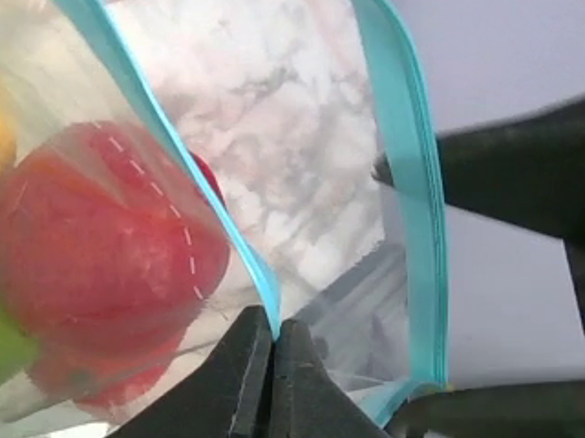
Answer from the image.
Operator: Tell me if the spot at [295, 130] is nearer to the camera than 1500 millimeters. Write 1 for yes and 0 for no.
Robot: 1
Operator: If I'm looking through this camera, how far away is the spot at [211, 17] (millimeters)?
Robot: 518 millimeters
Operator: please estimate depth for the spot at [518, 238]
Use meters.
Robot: 0.769 meters
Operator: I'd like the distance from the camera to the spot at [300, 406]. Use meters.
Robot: 0.092 meters
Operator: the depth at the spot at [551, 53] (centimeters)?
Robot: 69.4 centimeters
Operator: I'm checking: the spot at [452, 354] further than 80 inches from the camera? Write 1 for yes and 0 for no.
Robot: 0
